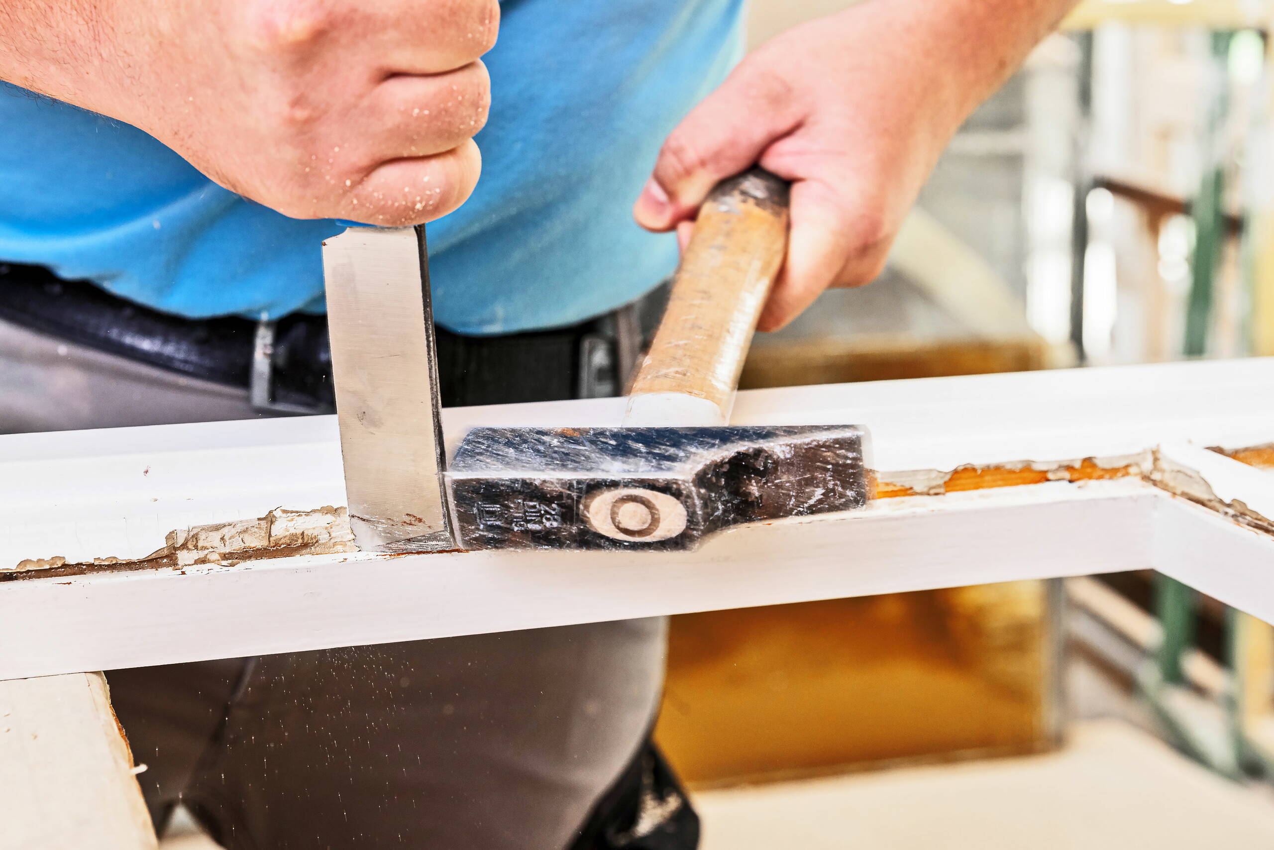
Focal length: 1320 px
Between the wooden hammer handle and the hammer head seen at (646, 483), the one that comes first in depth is the hammer head.
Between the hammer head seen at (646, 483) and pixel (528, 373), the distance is 0.24 m.
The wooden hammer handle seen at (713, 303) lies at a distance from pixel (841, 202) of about 0.10 m.
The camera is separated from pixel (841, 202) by 0.51 m.
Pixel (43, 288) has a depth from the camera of 0.49 m.
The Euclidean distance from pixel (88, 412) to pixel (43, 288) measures 0.05 m.
